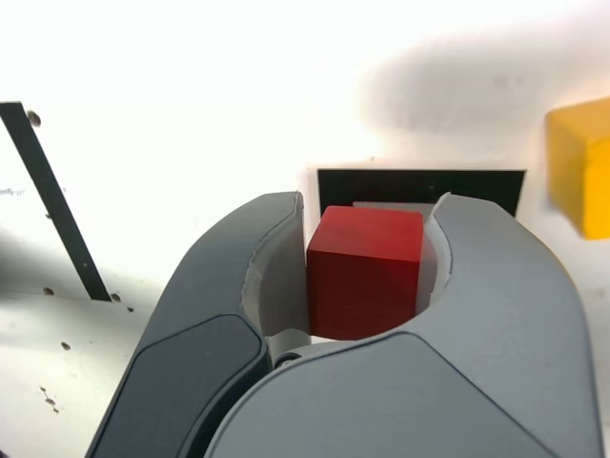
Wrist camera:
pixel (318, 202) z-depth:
20.1 centimeters.
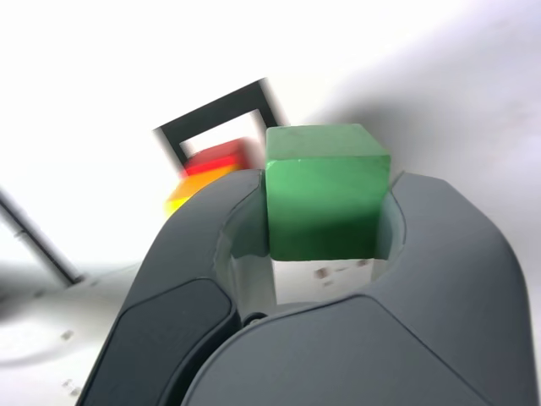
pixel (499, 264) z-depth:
6.7 centimeters.
